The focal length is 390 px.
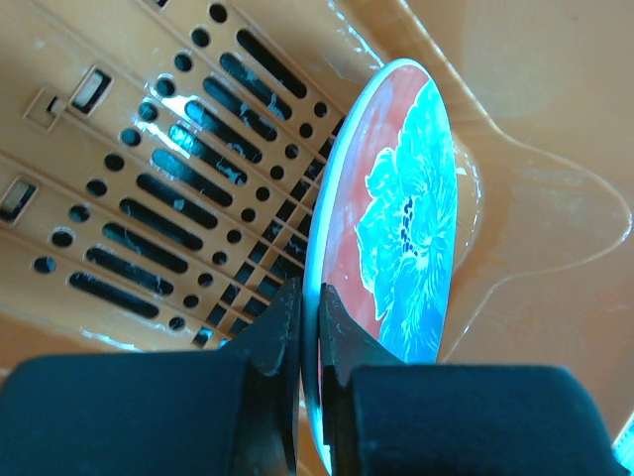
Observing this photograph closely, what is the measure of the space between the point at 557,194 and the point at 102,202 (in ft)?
0.93

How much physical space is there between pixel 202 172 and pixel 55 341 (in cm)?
11.7

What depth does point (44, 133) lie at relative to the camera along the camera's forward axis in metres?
0.18

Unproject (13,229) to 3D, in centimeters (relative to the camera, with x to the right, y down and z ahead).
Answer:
(-14.7, -0.6, 18.4)

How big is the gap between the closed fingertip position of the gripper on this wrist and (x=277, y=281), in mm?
110

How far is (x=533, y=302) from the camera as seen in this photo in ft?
0.85

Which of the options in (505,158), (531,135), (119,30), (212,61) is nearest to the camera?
(119,30)

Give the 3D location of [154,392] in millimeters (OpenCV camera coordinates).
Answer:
(-14, 13, 33)

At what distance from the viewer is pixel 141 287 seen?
21.9 cm

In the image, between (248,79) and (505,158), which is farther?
(505,158)

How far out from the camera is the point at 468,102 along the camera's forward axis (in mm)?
251

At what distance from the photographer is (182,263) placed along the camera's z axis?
0.23m

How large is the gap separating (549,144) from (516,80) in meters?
0.05

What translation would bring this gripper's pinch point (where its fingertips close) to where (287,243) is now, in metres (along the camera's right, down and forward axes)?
(-0.018, -0.018, 0.103)

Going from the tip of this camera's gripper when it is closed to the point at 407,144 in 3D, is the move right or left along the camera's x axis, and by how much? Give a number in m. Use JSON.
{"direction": "right", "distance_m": 0.051}

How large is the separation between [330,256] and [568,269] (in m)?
0.18

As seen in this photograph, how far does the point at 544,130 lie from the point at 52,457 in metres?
0.28

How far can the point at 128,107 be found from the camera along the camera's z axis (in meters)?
0.19

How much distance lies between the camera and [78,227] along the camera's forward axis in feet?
0.65

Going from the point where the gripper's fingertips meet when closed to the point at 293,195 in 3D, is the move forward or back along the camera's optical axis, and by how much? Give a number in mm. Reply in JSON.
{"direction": "forward", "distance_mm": 97}

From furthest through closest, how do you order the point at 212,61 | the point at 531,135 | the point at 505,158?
the point at 505,158 → the point at 531,135 → the point at 212,61

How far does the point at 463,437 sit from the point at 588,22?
0.20 m

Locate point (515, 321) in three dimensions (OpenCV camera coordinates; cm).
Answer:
(13.6, 5.5, 26.4)

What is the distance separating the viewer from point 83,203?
7.68 inches

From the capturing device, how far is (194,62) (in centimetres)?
20.1

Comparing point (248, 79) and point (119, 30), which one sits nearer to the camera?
point (119, 30)

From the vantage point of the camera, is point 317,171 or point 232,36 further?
point 317,171
